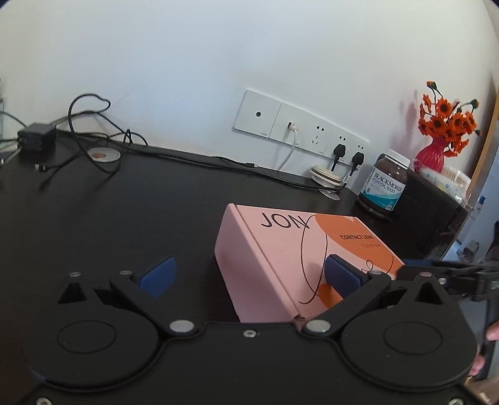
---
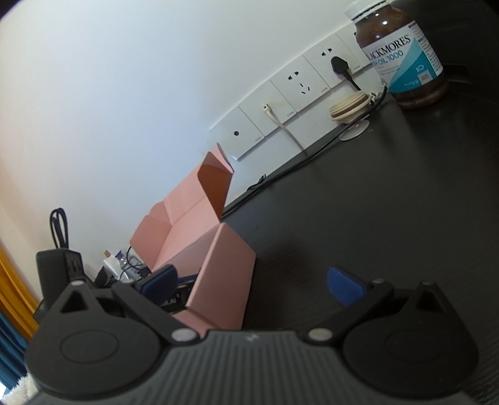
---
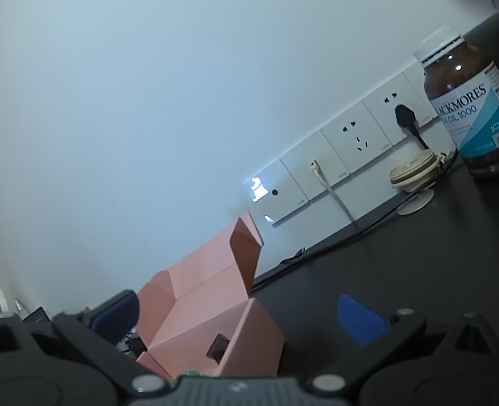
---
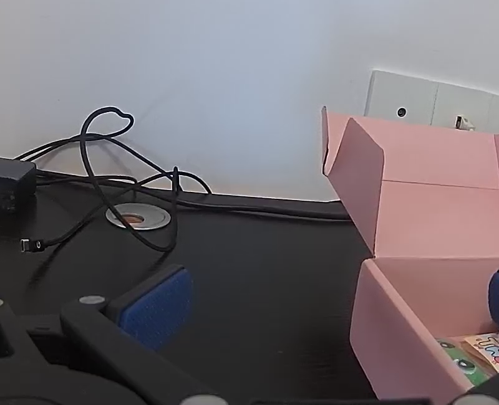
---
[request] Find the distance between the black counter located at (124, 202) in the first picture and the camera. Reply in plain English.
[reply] The depth is 0.236 m.
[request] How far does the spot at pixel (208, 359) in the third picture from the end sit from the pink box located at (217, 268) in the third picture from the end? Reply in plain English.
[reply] The distance is about 0.157 m.
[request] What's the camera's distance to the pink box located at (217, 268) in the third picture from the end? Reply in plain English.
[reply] Estimated at 0.203 m.
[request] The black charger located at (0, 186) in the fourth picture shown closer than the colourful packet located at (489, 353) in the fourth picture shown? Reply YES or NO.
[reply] NO
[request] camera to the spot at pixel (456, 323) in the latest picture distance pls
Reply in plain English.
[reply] Looks like 0.268 m.
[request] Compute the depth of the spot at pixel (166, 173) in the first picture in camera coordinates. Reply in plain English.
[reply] The spot at pixel (166, 173) in the first picture sits about 0.340 m away.
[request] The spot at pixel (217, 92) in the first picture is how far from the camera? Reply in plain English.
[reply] Approximately 0.426 m.
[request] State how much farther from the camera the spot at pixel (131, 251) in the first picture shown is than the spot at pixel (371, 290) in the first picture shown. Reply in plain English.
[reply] Around 0.105 m deeper.
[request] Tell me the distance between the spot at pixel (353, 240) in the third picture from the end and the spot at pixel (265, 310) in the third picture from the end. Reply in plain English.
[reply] Around 0.094 m, point to point.
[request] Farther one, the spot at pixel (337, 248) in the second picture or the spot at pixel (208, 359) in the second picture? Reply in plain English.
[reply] It's the spot at pixel (337, 248) in the second picture.
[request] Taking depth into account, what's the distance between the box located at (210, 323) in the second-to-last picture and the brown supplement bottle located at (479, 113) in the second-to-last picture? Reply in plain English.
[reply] Around 0.353 m.
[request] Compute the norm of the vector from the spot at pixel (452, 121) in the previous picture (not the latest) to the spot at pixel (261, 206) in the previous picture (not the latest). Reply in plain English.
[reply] Roughly 0.354 m.
